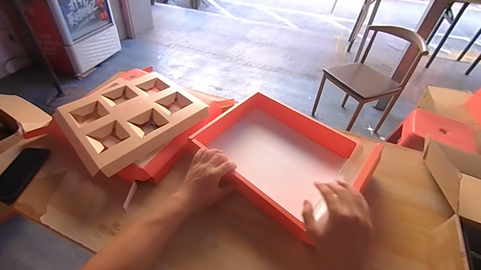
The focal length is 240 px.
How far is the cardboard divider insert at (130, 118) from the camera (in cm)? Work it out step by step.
Edge pixels: (77, 155), (196, 96)
True size ~ 40.3 cm
Apparent size = sqrt((196 - 77)**2 + (155 - 96)**2) = 133 px
Distance = focal length * true size / apparent size = 240 * 40.3 / 133 = 72.7 cm
